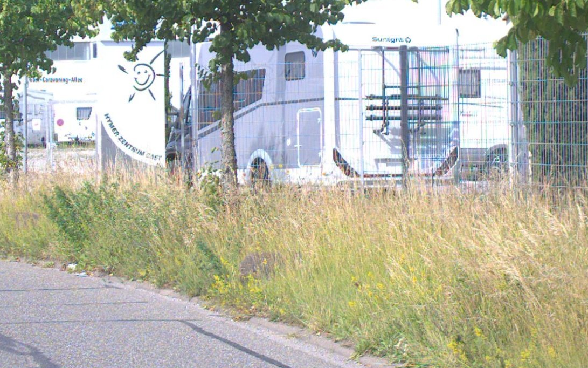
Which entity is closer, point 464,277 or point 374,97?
point 464,277

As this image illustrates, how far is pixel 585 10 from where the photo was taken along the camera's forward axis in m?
10.3

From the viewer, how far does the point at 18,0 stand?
23281mm

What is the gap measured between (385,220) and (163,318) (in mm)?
1969

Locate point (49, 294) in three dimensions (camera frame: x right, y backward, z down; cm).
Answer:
(-204, -1535, 91)

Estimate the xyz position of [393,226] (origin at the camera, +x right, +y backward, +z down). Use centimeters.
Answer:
(64, -1185, 27)

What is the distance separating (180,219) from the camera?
1700cm

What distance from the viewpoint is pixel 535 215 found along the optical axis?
37.6 feet

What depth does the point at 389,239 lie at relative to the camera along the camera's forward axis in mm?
12835

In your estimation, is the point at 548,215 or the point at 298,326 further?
the point at 298,326

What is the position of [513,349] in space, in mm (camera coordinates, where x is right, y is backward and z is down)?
(1132, -9631, 850)

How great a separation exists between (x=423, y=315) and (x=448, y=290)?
22 cm

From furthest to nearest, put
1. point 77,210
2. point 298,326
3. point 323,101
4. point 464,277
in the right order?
point 323,101
point 77,210
point 298,326
point 464,277

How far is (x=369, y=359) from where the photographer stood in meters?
11.3

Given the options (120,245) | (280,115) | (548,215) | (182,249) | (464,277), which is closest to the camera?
(464,277)

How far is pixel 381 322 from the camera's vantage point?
1174 centimetres

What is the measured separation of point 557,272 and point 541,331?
682mm

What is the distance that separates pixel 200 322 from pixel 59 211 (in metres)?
7.94

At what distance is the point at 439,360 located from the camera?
10317 millimetres

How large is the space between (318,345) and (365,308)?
0.49m

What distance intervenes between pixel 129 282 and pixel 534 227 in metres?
6.23

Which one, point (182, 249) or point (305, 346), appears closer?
point (305, 346)

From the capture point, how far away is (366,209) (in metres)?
13.7
